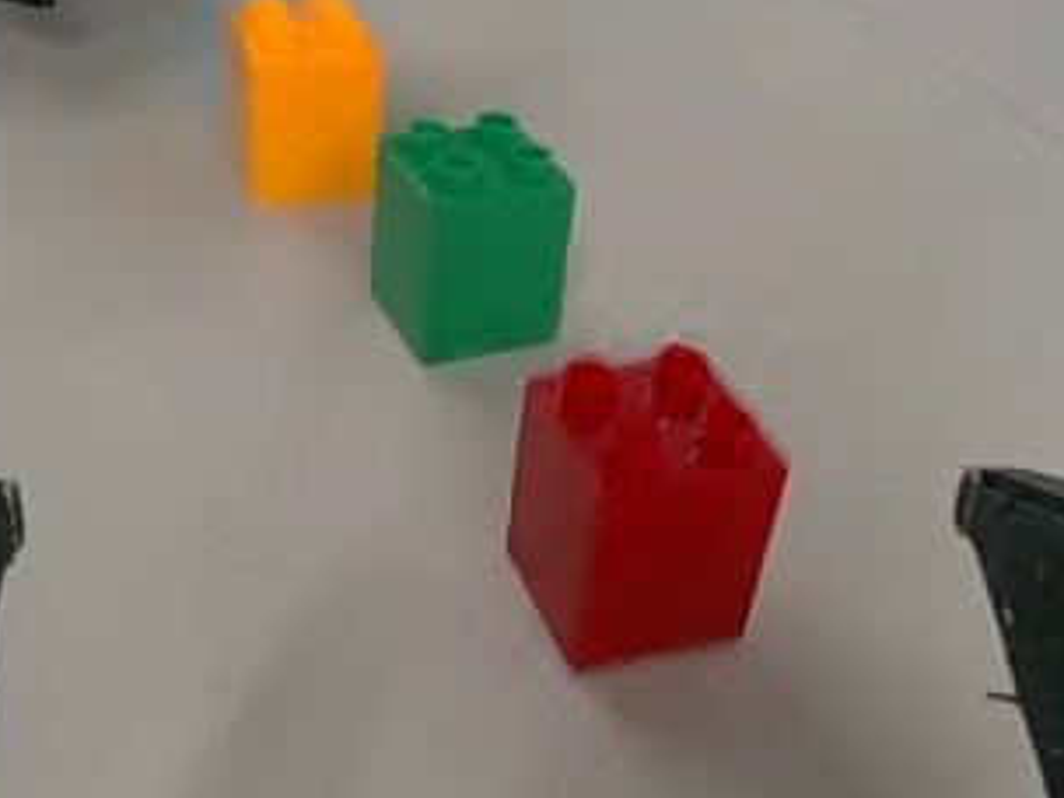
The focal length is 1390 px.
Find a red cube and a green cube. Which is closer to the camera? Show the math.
Red cube: pixel (652, 481), depth ~ 20.0 cm
Green cube: pixel (474, 204), depth ~ 26.6 cm
Depths: 20.0 < 26.6
Closer: red cube
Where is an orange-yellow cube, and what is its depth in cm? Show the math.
Pixel: (302, 54)
Edge pixels: (237, 100), (383, 85)
Span in the image = sqrt((383 - 237)**2 + (100 - 85)**2) = 147 px
Physical span ~ 3.4 cm
Depth = focal length * physical span / span in the image = 1390 * 3.4 / 147 = 32.1 cm
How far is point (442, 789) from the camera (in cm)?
20.9
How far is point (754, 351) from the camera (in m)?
0.31
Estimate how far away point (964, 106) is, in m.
0.42
